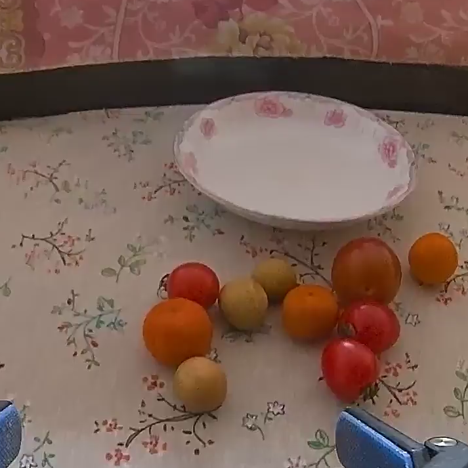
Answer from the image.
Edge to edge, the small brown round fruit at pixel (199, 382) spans 2.5 centimeters.
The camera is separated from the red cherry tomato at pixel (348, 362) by 22.3 centimeters.
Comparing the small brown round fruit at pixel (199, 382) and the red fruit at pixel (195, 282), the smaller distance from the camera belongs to the small brown round fruit.
